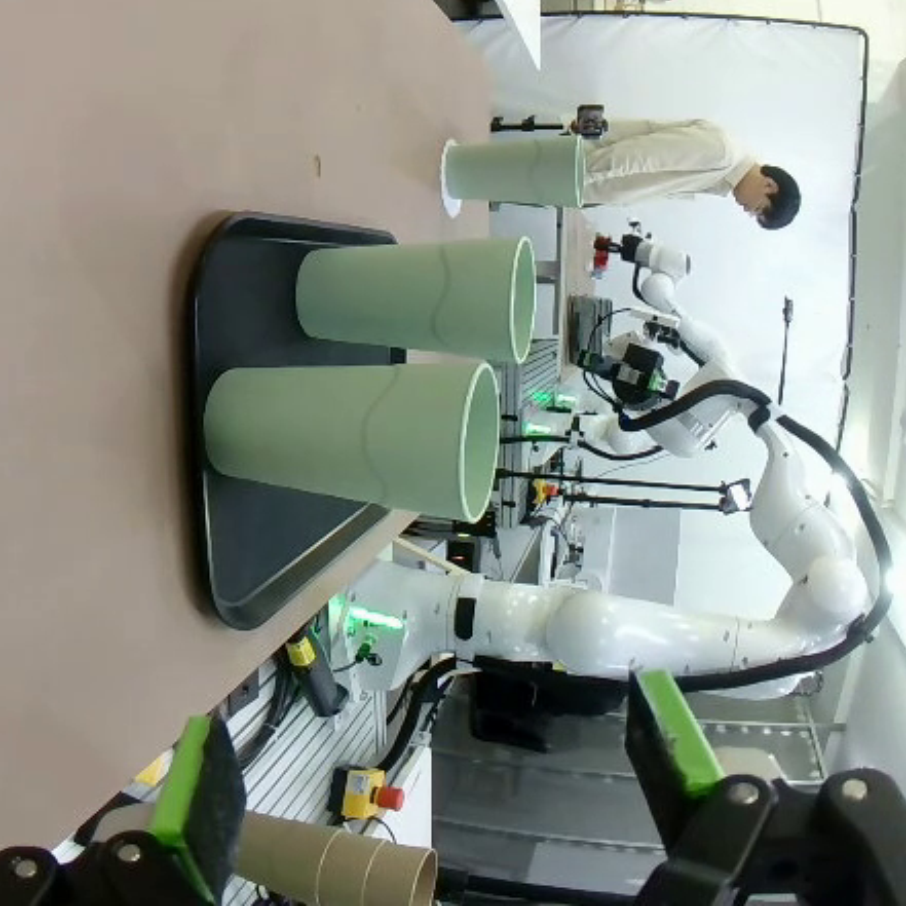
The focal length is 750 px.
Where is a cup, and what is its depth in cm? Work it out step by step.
Position in the image: (459, 298)
Opposite edges: (413, 246), (418, 348)
Apparent size = sqrt((418 - 413)^2 + (348 - 246)^2) = 102 px
Real size ≈ 6.5 cm
Distance from the camera = focal length * real size / apparent size = 750 * 6.5 / 102 = 47.8 cm
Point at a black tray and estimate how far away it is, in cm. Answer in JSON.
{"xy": [268, 537], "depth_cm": 50.0}
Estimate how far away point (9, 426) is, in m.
0.261
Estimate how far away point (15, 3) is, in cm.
22.4
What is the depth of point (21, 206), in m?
0.252
